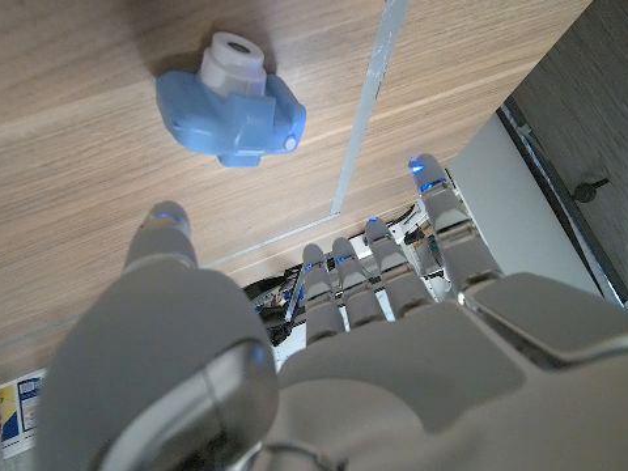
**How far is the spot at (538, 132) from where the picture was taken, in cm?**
158.3 cm

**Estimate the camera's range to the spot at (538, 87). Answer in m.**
1.505 m

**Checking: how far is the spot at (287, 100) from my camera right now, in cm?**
18.6 cm

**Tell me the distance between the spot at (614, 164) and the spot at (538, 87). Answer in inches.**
19.3 in

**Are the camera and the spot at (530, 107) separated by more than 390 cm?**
Nope

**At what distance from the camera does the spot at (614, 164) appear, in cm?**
128.3 cm

